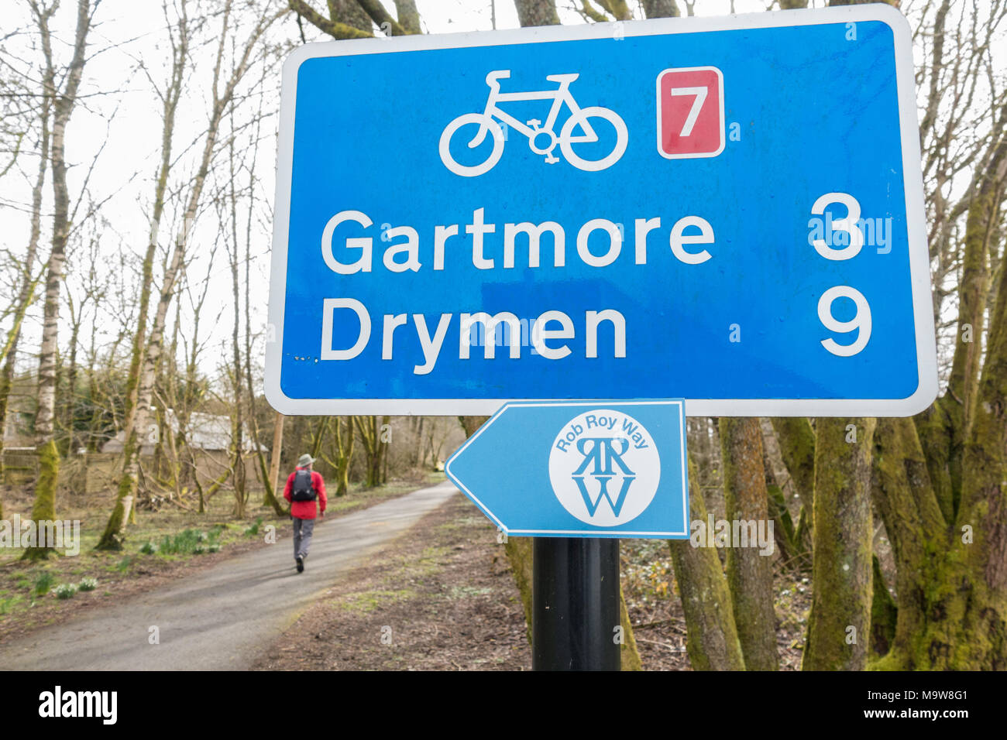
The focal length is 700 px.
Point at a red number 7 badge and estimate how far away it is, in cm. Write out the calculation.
Position in the image: (690, 113)
Opposite edges: (688, 158), (693, 66)
Size in pixels = √((693 − 688)² + (158 − 66)²) = 92 px
Physical size ≈ 8.4 cm
Depth = focal length × physical size ÷ size in pixels = 700 × 8.4 ÷ 92 = 63.9 cm
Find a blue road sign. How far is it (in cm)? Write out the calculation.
Position in the image: (579, 468)
Opposite edges: (444, 466), (685, 472)
Size in pixels = √((685 − 444)² + (472 − 466)²) = 241 px
Physical size ≈ 20.0 cm
Depth = focal length × physical size ÷ size in pixels = 700 × 20.0 ÷ 241 = 58.1 cm
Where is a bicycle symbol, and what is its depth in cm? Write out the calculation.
Position in the image: (534, 128)
Opposite edges: (442, 132), (625, 126)
Size in pixels = √((625 − 442)² + (132 − 126)²) = 183 px
Physical size ≈ 17.1 cm
Depth = focal length × physical size ÷ size in pixels = 700 × 17.1 ÷ 183 = 65.4 cm
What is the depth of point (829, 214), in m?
0.609
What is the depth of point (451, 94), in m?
0.681
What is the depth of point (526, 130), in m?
0.656
